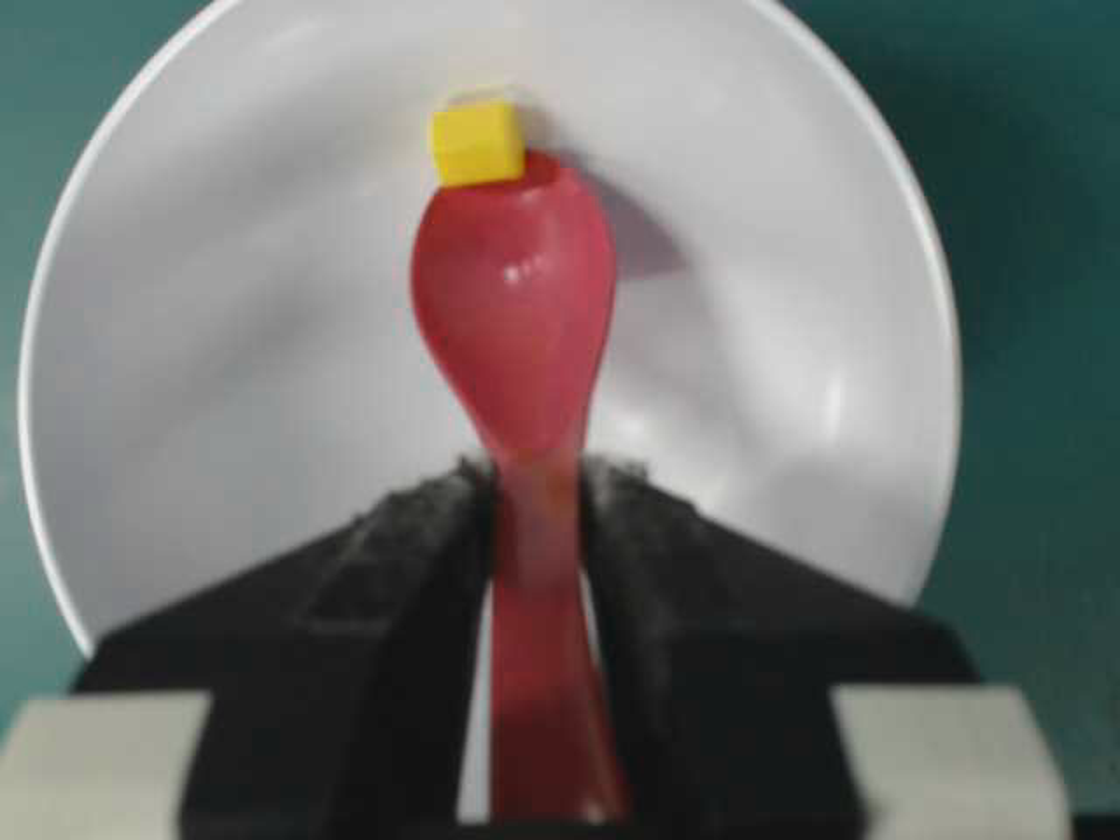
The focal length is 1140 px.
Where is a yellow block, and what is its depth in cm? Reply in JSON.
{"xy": [476, 142], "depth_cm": 19.2}
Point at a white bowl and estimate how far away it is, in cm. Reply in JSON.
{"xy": [212, 350], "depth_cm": 20.4}
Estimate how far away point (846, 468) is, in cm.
17.7
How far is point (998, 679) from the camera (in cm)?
20.5
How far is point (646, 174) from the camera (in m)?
0.198
